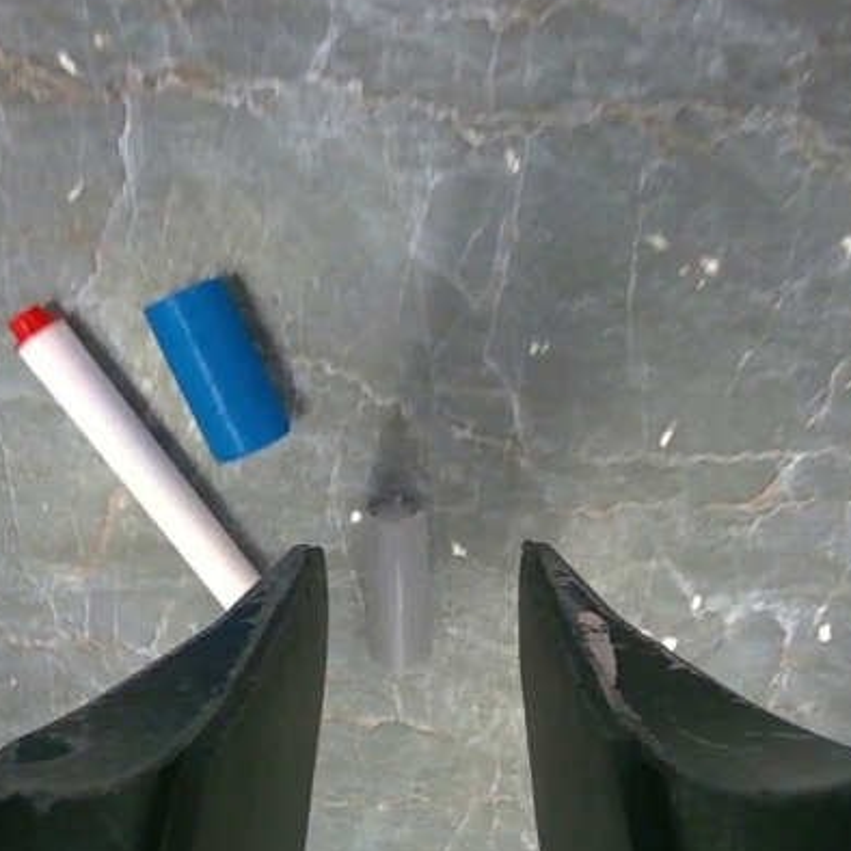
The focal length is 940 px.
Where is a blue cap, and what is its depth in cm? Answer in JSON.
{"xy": [197, 320], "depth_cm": 16.0}
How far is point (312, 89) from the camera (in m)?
0.162
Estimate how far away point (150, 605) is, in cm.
18.6
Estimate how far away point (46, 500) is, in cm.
18.1
